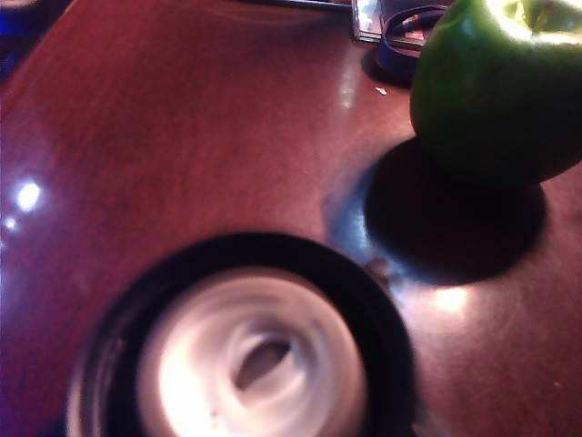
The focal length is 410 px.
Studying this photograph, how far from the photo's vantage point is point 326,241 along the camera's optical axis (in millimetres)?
153

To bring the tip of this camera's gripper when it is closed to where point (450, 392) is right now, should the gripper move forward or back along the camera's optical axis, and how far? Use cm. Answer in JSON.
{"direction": "forward", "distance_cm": 2.4}

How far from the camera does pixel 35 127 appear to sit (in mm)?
175

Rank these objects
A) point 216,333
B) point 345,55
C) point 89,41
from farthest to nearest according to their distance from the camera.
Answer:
1. point 345,55
2. point 89,41
3. point 216,333

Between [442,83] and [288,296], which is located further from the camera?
[442,83]

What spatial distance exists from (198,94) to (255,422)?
172mm

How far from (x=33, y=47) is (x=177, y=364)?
21.7 centimetres

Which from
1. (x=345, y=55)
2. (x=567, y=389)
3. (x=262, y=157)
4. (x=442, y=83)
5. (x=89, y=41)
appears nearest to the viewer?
(x=567, y=389)

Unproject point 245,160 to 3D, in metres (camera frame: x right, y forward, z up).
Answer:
(-0.022, 0.178, 0.024)

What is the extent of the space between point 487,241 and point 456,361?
57mm

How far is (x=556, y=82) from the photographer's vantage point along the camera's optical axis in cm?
13.3

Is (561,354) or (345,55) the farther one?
(345,55)

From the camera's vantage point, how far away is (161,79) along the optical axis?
8.35 inches

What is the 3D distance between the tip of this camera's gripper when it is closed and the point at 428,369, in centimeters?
5.7

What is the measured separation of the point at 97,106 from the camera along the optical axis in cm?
19.0

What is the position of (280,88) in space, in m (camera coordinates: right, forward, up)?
(-0.008, 0.222, 0.069)

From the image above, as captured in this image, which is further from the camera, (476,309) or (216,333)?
(476,309)

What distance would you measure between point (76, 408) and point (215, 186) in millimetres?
99

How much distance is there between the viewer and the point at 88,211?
0.485 ft

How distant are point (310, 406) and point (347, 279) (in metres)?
0.027

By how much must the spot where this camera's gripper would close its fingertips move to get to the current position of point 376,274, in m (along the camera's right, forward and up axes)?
(0.037, 0.050, 0.017)

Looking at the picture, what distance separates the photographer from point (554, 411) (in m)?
0.120

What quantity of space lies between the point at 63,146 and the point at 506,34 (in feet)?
0.560

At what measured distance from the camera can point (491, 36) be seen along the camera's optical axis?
14.0 cm

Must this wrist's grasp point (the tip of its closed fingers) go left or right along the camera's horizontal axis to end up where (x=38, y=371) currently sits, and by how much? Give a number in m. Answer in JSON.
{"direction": "left", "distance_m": 0.059}

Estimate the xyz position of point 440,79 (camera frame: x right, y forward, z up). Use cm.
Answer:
(5.4, 15.6, 5.1)

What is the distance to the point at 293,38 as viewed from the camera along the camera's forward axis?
265 millimetres
